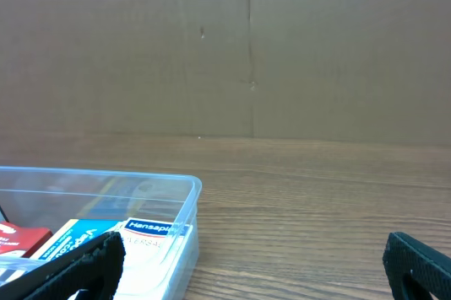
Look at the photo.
how far ahead of the gripper tips is the container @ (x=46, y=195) along its axis
Use a full sentence.
Answer:
The forward distance from the fingertips along the approach axis to the container is 8.6 inches.
Side of the container with respect to the end effector: left or right? Use a full sentence.
Answer:
The container is positioned to the gripper's left.
